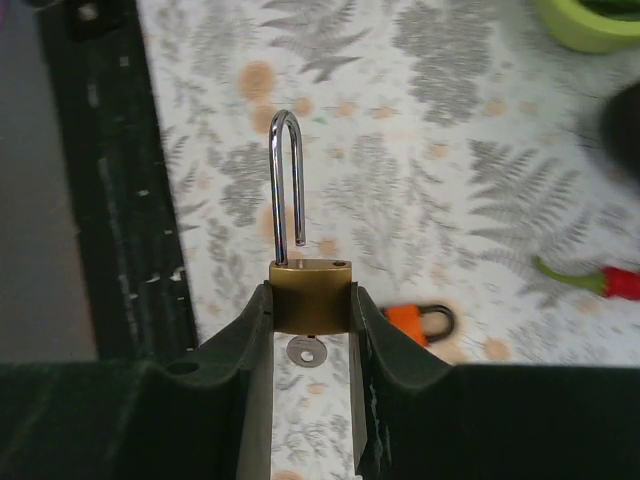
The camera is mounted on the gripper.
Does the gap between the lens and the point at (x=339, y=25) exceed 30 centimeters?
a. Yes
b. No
a.
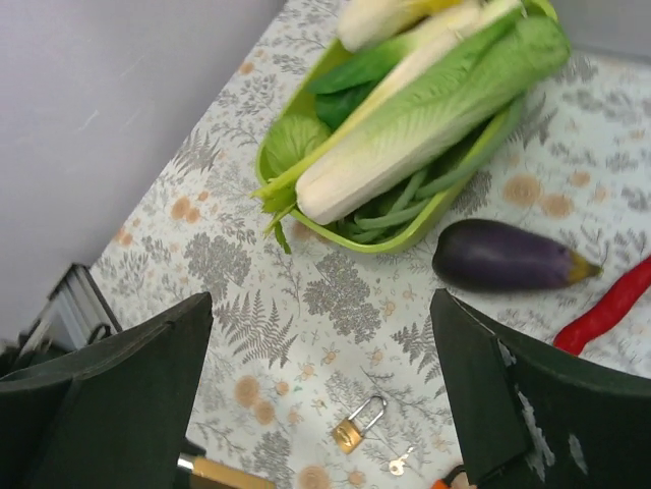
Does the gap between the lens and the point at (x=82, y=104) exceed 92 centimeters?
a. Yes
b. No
b.
